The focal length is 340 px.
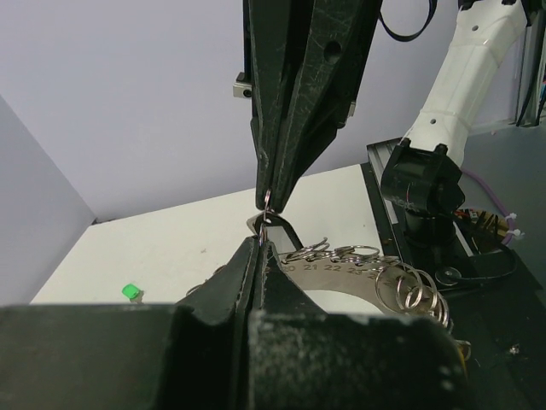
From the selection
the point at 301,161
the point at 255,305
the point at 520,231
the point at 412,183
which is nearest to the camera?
the point at 255,305

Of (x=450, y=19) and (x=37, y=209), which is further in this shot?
(x=37, y=209)

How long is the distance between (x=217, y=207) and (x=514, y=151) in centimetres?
58.0

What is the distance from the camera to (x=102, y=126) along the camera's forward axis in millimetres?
753

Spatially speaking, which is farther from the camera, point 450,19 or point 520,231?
point 450,19

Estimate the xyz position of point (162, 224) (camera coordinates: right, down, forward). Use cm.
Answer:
(-24.8, 3.5, 76.4)

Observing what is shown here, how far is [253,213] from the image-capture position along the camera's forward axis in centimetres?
68.4

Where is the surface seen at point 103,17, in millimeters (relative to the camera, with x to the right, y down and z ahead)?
(-311, -355, 616)

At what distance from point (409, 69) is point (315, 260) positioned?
2.015ft

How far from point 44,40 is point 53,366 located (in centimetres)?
82.2

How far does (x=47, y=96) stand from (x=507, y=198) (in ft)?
2.953

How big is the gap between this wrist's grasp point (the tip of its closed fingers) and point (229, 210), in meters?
0.580

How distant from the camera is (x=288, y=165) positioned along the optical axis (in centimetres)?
16.4

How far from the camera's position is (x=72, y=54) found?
2.164ft

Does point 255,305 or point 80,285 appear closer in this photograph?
point 255,305

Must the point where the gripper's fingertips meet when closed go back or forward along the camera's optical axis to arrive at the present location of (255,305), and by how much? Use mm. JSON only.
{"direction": "back", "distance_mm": 70}

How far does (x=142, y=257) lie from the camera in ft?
2.242

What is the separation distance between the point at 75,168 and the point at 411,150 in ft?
2.575

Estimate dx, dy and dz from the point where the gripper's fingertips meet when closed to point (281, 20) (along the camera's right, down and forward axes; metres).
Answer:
(0.010, -0.103, 0.003)

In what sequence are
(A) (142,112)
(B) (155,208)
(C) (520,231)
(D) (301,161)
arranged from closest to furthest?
(D) (301,161) → (C) (520,231) → (A) (142,112) → (B) (155,208)

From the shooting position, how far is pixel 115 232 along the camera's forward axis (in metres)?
0.800

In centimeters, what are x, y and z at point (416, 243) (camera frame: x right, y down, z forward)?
(20.5, 4.9, 47.1)

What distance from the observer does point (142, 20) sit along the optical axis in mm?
614

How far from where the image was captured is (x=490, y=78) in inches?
15.62

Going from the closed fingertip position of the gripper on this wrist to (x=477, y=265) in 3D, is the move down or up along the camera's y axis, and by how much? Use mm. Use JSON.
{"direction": "down", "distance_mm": 56}

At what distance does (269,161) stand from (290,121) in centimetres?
2.2

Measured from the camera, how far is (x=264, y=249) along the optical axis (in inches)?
5.04
